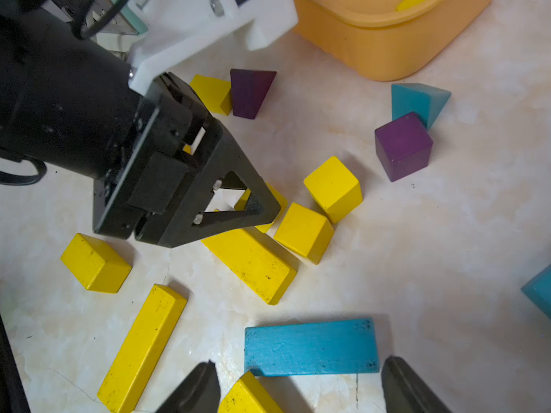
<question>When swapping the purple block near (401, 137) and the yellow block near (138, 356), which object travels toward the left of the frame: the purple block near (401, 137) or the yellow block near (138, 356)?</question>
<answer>the purple block</answer>
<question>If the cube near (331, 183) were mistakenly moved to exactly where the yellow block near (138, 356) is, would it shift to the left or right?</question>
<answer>left</answer>
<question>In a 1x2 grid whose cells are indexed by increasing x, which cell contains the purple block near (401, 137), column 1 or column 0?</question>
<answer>column 1</answer>
